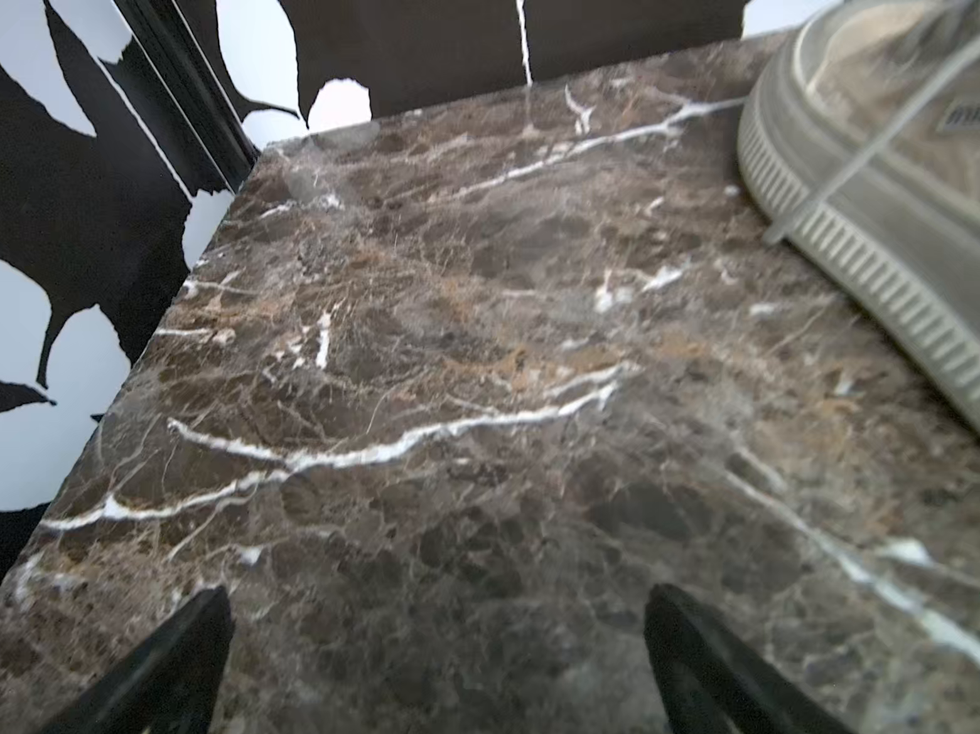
Please say if the beige shoe at (913, 196) is on the left or right of the tool. Use a full sentence. Relative to my fingers, the beige shoe at (913, 196) is on my right.
Teleop check — nudging the hand 21 centimetres forward, would it still be short of the beige shoe at (913, 196)? No
